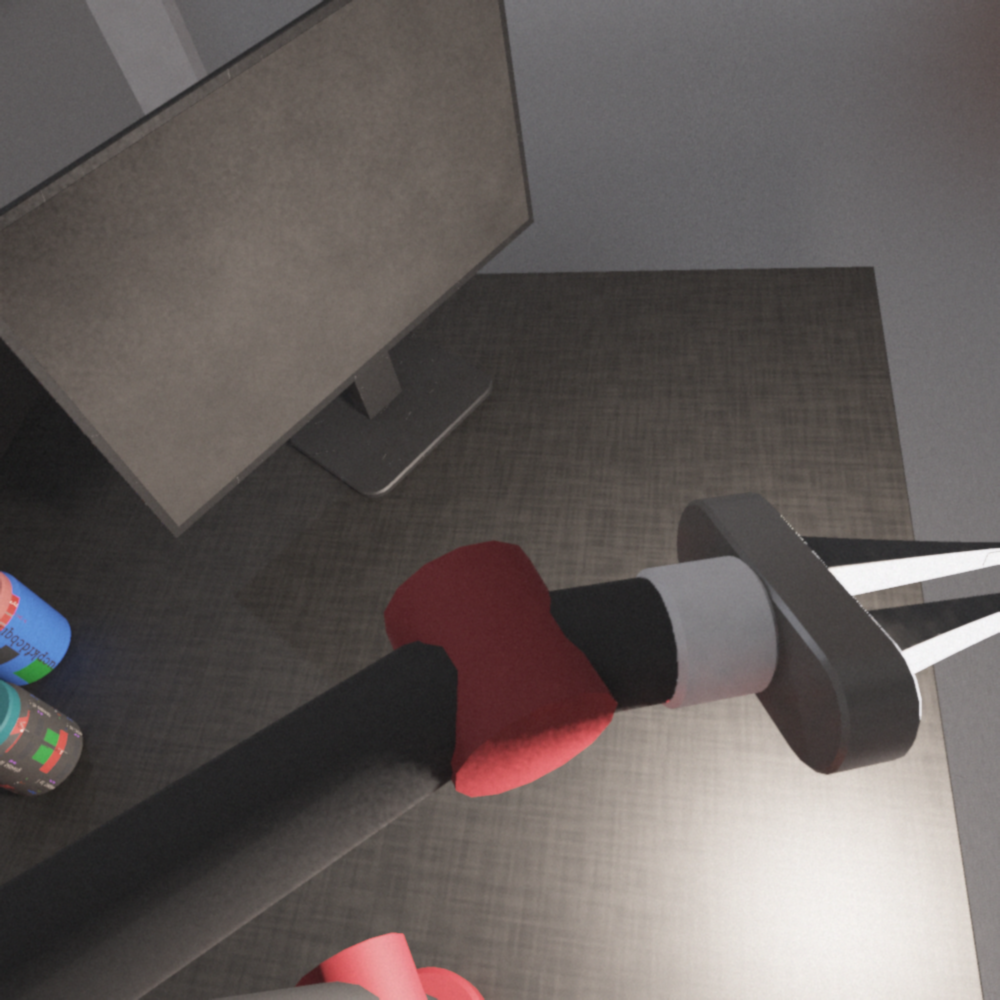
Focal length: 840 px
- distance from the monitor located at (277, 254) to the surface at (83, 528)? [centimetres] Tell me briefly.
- They're about 44.6cm apart.
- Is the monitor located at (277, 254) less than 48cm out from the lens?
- no
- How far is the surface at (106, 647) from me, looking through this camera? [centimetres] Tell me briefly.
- Approximately 89.5cm.
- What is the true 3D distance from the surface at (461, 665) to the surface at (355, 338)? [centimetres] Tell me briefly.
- roughly 65.2cm
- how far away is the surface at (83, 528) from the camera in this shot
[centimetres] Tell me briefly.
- Roughly 99.4cm from the viewpoint.
